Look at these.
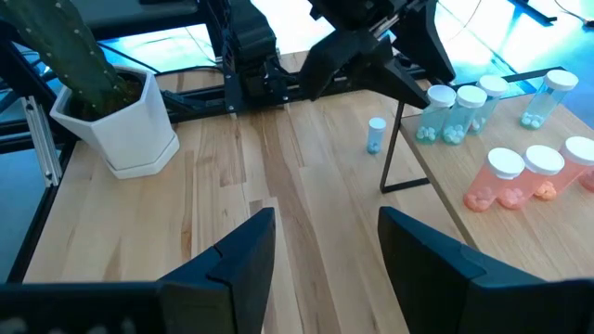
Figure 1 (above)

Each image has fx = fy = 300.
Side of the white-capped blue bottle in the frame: right.
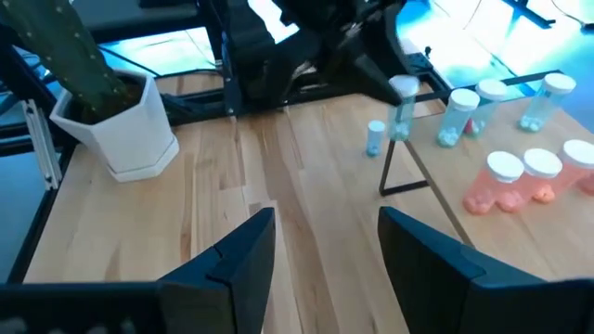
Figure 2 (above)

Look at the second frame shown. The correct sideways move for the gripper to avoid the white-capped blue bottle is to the left.
